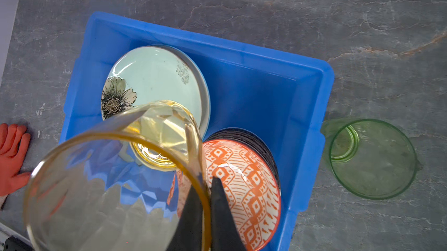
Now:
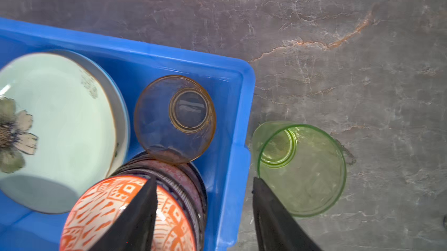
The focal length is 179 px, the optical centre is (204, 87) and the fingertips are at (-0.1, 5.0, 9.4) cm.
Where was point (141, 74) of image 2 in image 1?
[218, 68]
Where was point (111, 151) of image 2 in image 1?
[196, 125]
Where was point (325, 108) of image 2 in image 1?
[391, 113]
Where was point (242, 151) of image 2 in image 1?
[318, 136]
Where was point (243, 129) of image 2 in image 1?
[320, 117]
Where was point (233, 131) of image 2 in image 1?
[309, 118]
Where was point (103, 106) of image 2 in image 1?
[193, 90]
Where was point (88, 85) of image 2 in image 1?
[182, 73]
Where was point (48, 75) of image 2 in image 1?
[152, 64]
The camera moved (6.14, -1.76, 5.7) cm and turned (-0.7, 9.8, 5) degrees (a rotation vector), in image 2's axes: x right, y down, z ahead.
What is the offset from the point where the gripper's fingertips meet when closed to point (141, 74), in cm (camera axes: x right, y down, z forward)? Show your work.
Match in image 1: (218, 68)
Lens distortion: small
With the camera's turn undone = (218, 68) rotated by (0.7, -9.8, -5) degrees = (186, 66)
Disparity in x = 186 - 141 = 45 px
Pixels from centre = 186 - 204 = -18 px
Depth = (focal length * move right - pixels from centre * move ahead) / disparity = (179 * 6.14 - (-18) * 5.7) / 45 = (1099.06 - (-102.6)) / 45 = 1201.66 / 45 = 26.7 cm
Right of the camera ≈ -9.5 cm
Down from the camera ≈ -1.8 cm
Offset = (right, down, depth) - fingertips = (-9.5, -1.8, 26.7) - (-0.1, 5.0, 9.4) = (-9.4, -6.8, 17.3) cm
Would closing now pinch that exact spot? no
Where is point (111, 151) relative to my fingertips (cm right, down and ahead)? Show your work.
Match in image 1: (196, 125)
Lens distortion: small
With the camera's turn undone = (196, 125) rotated by (0.7, -9.8, -5) degrees = (168, 125)
Disparity in x = 168 - 111 = 57 px
Pixels from centre = 168 - 204 = -36 px
Depth = (focal length * move right - pixels from centre * move ahead) / disparity = (179 * 6.14 - (-36) * 5.7) / 57 = (1099.06 - (-205.2)) / 57 = 1304.26 / 57 = 22.9 cm
Right of the camera ≈ -12.0 cm
Down from the camera ≈ 7.7 cm
Offset = (right, down, depth) - fingertips = (-12.0, 7.7, 22.9) - (-0.1, 5.0, 9.4) = (-11.9, 2.7, 13.5) cm
Would closing now pinch that exact spot? no
